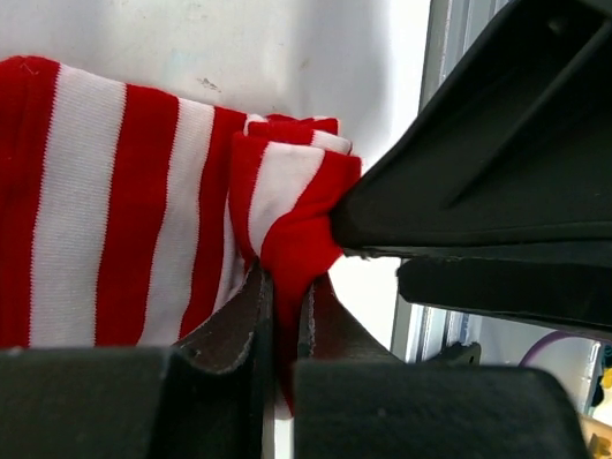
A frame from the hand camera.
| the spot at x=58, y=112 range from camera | 96 mm |
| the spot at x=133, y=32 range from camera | 115 mm |
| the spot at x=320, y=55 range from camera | 161 mm |
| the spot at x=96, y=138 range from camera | 103 mm |
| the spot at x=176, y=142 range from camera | 119 mm |
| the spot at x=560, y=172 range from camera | 90 mm |
